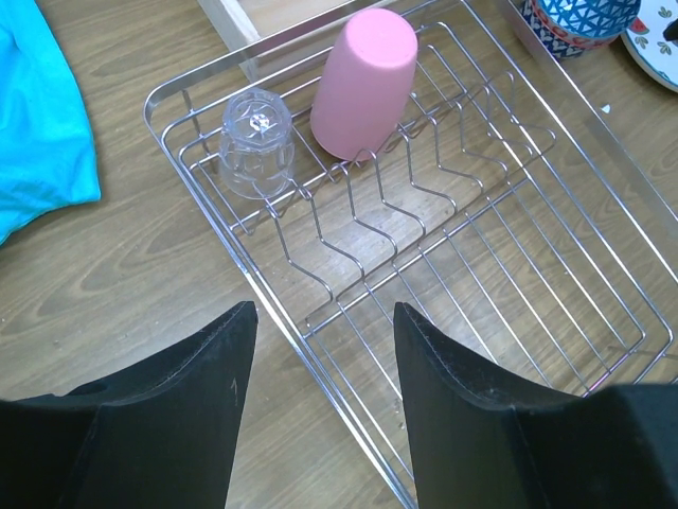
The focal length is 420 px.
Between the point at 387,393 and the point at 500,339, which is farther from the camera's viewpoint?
the point at 500,339

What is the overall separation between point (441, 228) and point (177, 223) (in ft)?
0.810

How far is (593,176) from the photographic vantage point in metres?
0.464

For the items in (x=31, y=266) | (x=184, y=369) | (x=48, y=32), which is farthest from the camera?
(x=48, y=32)

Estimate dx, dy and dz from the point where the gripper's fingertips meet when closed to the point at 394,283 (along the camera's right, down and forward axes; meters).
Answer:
(0.056, 0.004, 0.239)

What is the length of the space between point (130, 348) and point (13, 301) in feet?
0.318

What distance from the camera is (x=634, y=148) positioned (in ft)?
1.590

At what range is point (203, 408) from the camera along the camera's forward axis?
9.4cm

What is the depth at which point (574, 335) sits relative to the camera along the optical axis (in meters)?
0.415

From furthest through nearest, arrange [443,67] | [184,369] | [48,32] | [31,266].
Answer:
1. [443,67]
2. [48,32]
3. [31,266]
4. [184,369]

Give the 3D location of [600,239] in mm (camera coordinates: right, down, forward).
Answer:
(281, -22, 447)

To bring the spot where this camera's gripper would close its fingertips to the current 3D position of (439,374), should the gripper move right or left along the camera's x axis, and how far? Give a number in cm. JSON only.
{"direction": "right", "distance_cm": 2.6}

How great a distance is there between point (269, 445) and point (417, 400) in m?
0.272

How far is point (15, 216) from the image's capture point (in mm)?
310

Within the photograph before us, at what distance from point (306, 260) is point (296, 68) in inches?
7.44

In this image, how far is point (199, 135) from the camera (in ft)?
1.080

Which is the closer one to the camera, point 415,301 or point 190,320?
point 190,320

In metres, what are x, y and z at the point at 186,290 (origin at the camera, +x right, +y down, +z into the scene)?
(-0.131, 0.026, 0.351)

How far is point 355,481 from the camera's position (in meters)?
0.344

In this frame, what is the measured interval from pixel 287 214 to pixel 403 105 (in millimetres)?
140

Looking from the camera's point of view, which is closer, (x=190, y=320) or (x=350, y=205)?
(x=190, y=320)

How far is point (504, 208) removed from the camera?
16.96 inches

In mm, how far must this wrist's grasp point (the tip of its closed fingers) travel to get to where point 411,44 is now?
225

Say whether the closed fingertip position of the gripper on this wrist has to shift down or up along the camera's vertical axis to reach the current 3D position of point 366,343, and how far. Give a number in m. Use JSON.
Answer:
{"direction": "down", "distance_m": 0.056}

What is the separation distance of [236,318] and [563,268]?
401mm

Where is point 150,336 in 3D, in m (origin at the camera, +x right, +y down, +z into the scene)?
(-0.156, 0.063, 0.337)

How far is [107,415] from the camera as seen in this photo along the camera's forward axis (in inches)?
2.20
